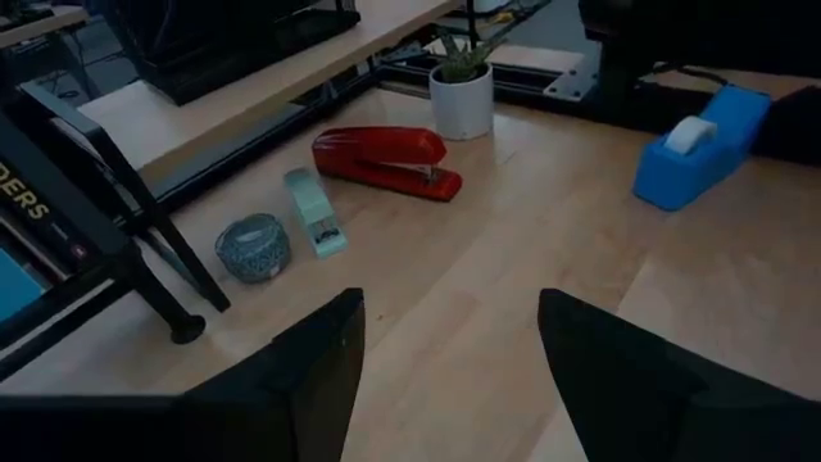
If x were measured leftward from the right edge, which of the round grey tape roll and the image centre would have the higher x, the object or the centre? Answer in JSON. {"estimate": "the object"}
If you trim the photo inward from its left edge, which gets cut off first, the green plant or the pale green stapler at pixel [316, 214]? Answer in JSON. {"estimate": "the pale green stapler"}
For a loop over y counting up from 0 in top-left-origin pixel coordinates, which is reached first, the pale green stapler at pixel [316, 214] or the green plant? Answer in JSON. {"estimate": "the green plant"}
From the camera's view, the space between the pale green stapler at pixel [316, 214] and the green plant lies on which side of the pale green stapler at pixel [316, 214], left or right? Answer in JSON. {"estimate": "right"}
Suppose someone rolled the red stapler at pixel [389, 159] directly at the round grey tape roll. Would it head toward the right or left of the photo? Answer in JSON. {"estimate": "left"}
